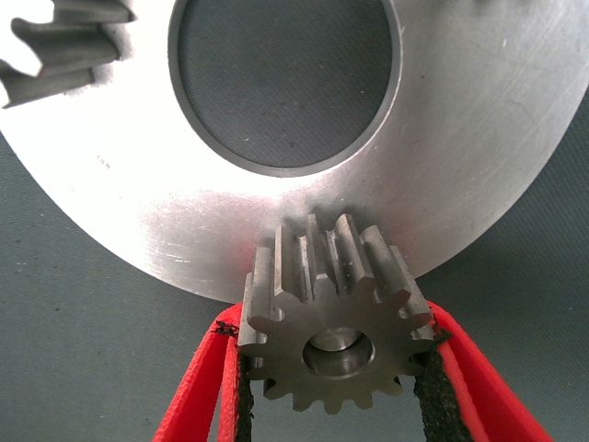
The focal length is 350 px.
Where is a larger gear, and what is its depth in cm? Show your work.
Pixel: (336, 317)
Opposite edges: (242, 316), (429, 311)
Size in the image = sqrt((429 - 242)^2 + (316 - 311)^2) = 187 px
True size: about 3.8 cm
Depth = focal length * true size / size in the image = 350 * 3.8 / 187 = 7.1 cm
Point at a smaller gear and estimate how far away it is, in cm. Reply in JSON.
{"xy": [53, 40], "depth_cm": 6.8}
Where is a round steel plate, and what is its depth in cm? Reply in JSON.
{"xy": [477, 110], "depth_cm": 8.5}
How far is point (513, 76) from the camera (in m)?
0.081
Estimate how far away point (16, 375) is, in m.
0.138
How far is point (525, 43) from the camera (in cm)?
7.8
